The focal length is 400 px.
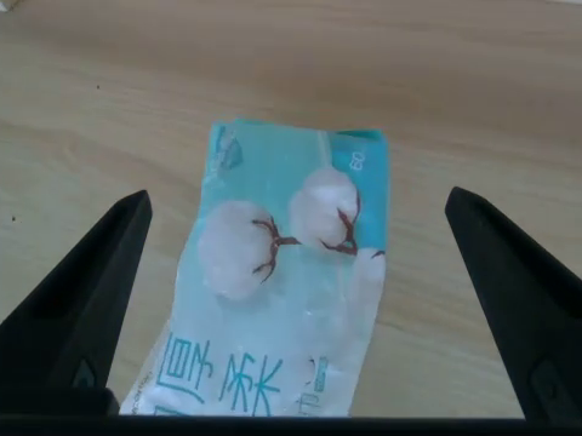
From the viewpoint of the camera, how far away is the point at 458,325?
0.236 metres

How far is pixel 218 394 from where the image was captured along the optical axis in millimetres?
168

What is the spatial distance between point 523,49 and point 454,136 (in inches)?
3.68

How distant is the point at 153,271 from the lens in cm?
26.5

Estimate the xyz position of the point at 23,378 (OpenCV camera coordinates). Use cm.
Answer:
(-4.3, 2.6, 6.2)

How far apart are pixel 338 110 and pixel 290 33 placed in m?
0.090

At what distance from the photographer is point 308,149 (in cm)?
22.4

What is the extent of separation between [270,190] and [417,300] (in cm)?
11.3

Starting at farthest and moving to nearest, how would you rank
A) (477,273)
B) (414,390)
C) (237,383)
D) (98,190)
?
(98,190), (414,390), (237,383), (477,273)

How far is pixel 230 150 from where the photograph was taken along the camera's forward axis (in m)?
0.228

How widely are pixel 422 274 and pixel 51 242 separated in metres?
0.258

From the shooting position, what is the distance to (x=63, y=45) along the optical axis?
360 millimetres

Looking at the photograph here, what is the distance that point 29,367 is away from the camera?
64 mm

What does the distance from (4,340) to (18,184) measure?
293 mm

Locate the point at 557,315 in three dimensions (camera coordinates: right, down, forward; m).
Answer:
(0.052, 0.019, 0.080)

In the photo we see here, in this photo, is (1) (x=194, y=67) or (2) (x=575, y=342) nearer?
(2) (x=575, y=342)

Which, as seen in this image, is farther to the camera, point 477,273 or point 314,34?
point 314,34

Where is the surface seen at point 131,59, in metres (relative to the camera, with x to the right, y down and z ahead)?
(-0.140, -0.139, 0.343)

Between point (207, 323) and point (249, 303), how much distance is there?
21 mm

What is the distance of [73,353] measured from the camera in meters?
0.072

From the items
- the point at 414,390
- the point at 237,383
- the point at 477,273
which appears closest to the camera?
the point at 477,273

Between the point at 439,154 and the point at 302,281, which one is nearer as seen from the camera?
the point at 302,281

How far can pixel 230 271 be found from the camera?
0.612 ft
